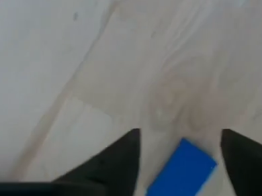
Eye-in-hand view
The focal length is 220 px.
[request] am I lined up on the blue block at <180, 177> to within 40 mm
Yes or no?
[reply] No
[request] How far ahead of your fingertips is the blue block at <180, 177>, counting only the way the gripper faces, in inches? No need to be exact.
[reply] 2 in along the approach axis.
